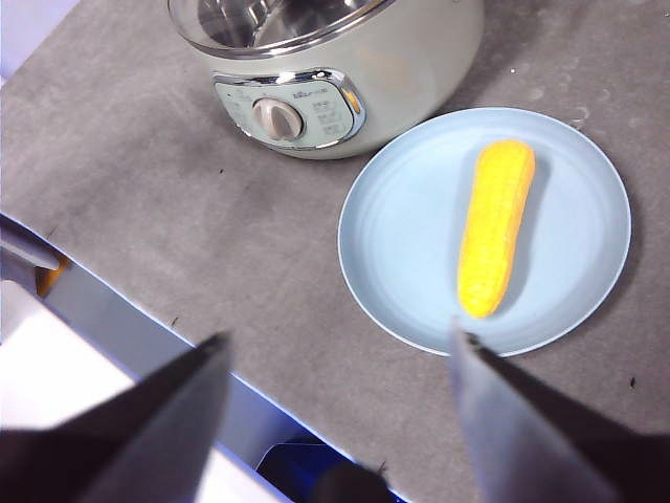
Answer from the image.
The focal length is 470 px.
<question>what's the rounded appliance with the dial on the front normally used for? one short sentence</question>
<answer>it's used for cooking food.</answer>
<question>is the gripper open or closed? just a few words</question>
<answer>it's open</answer>
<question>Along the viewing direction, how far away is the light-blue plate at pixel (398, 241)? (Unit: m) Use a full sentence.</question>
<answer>From the viewpoint of this photo, the light-blue plate at pixel (398, 241) is 0.373 m away.</answer>
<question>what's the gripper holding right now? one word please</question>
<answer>nothing</answer>
